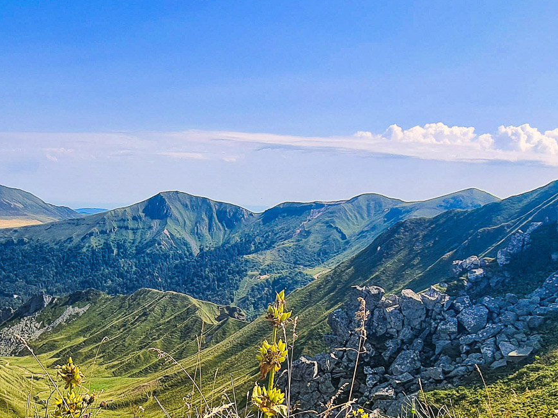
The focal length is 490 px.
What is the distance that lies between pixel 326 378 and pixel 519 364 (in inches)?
800

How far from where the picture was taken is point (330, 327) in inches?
2994

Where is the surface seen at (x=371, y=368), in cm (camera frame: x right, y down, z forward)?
(960, 1781, 5363)

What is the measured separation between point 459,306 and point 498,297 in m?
18.9

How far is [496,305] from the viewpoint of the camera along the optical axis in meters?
65.6

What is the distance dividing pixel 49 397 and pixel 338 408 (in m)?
3.02

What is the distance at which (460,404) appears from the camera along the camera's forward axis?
39.1 m

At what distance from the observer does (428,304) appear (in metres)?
62.2

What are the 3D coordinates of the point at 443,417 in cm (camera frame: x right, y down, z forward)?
(282, 373, 872)

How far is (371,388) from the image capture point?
47.7 meters

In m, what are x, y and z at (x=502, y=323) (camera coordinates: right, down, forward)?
(25.49, 13.88, 59.66)

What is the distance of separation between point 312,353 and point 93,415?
71.6m

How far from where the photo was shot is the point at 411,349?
55906mm

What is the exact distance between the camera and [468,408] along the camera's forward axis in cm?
3175

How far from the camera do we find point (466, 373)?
48963 millimetres

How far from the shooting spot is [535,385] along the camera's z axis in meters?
44.0
